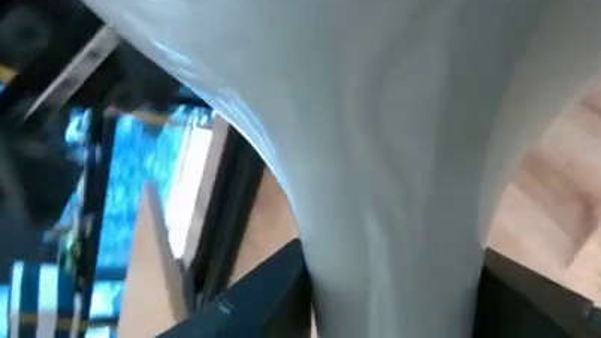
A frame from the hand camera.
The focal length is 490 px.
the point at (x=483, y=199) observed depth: 6.7 cm
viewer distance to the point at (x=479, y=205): 6.7 cm
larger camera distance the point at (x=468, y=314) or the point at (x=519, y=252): the point at (x=519, y=252)
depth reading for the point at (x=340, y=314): 8.3 cm
